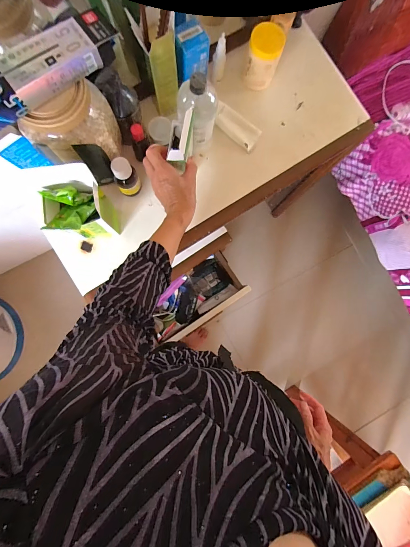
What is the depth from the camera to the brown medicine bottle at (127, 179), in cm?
54.9
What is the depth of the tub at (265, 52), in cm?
57.7
